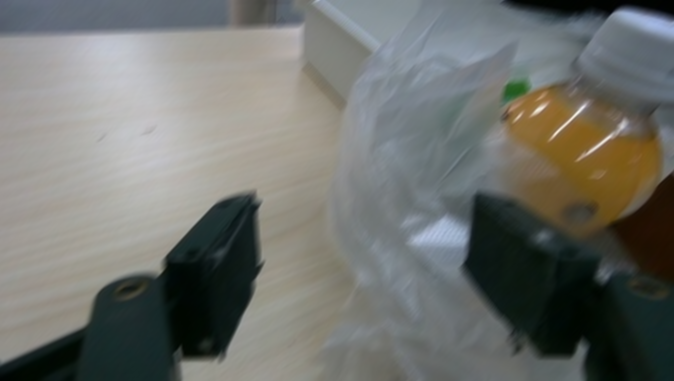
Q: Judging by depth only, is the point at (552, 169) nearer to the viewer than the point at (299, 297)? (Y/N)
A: Y
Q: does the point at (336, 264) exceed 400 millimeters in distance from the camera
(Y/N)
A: N
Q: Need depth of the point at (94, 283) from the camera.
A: 185 millimeters
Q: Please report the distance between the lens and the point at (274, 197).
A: 254 millimeters
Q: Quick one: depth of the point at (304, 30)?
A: 389 millimeters
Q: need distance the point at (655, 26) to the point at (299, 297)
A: 187 millimeters
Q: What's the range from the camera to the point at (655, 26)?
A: 97 millimeters
